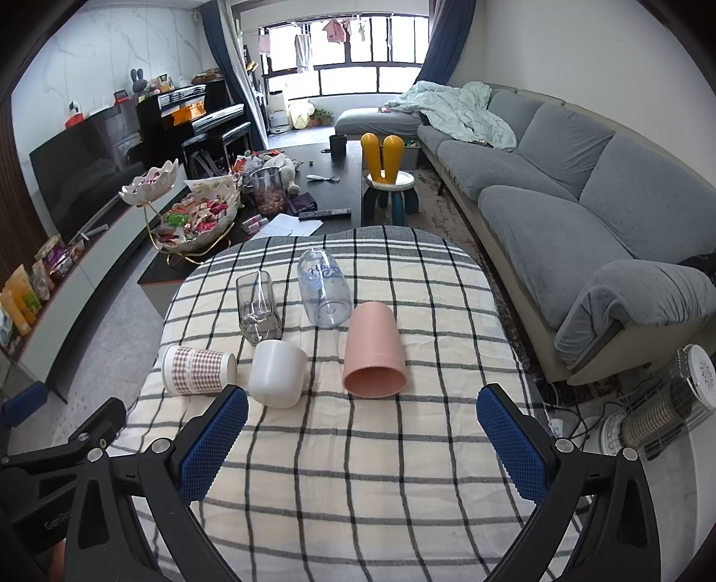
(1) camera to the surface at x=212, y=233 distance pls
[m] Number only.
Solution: 0.627
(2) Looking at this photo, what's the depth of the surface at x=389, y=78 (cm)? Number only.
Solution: 336.8
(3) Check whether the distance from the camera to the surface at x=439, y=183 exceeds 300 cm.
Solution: No.
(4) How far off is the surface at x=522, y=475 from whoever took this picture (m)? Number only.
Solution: 0.063
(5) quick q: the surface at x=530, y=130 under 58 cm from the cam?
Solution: No.
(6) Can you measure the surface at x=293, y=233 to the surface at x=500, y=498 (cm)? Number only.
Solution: 74.8
